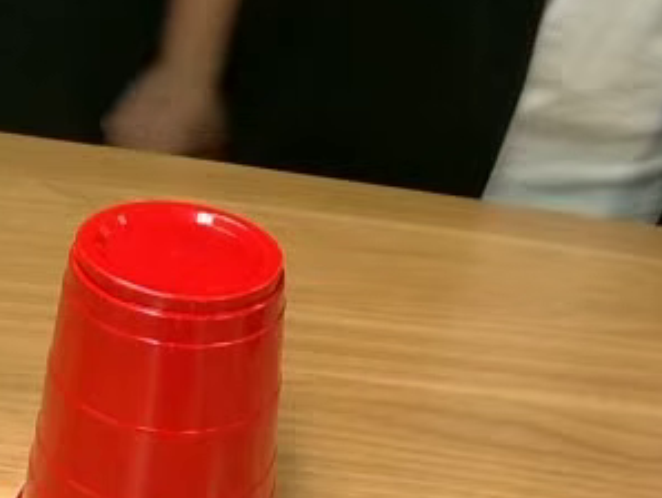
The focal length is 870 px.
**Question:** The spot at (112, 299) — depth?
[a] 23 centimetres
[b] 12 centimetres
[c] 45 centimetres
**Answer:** [a]

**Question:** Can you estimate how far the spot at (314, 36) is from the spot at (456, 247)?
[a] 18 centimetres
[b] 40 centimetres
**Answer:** [a]

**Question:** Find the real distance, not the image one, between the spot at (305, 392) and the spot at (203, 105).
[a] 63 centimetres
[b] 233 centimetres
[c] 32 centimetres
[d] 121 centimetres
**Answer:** [c]

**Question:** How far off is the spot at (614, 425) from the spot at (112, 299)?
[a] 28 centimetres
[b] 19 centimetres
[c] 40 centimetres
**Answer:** [a]

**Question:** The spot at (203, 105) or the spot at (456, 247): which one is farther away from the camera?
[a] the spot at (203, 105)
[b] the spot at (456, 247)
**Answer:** [a]

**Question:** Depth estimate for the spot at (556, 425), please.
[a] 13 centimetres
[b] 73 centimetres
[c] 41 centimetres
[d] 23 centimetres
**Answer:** [c]

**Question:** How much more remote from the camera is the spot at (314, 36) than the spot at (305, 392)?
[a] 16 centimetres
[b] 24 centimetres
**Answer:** [b]

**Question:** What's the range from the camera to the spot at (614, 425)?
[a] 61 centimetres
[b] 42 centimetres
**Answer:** [b]

